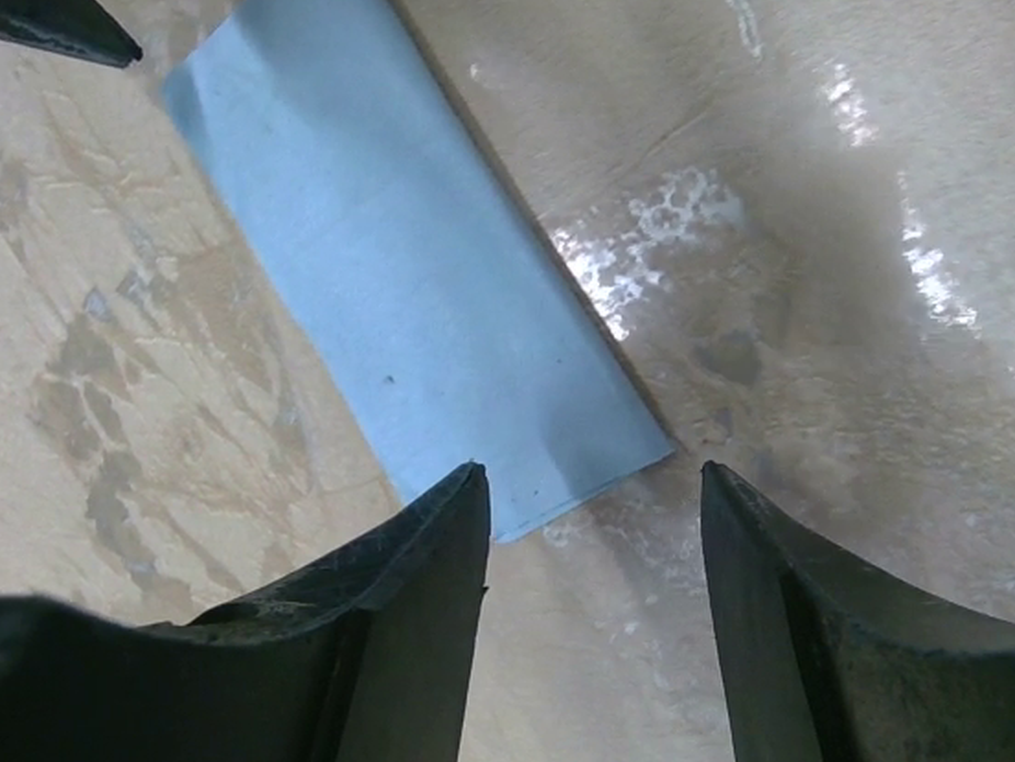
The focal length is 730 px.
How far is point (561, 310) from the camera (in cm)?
16.8
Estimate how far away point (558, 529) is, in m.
0.182
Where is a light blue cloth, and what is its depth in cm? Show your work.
Pixel: (464, 354)
Endpoints: (239, 6), (563, 512)
Size in the image = √((563 − 239)² + (512 − 6)²) = 601 px
Actual size ≈ 14.6 cm
Distance from the camera = focal length × actual size / size in the image = 730 × 14.6 / 601 = 17.7 cm
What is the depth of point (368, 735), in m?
0.073
